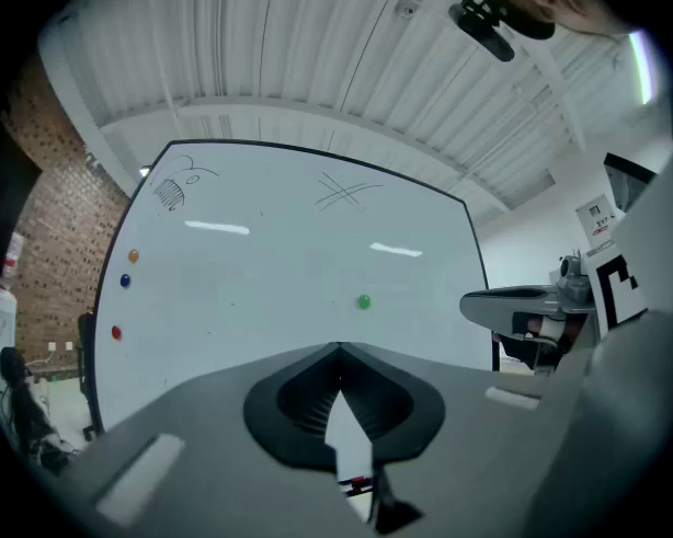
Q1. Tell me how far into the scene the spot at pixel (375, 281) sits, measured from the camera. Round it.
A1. 38 centimeters

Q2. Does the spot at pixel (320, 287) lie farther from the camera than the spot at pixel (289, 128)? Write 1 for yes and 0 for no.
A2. 0

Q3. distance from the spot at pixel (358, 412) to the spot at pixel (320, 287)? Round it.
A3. 27 centimeters

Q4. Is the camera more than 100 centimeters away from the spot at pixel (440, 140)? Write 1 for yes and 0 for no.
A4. 1

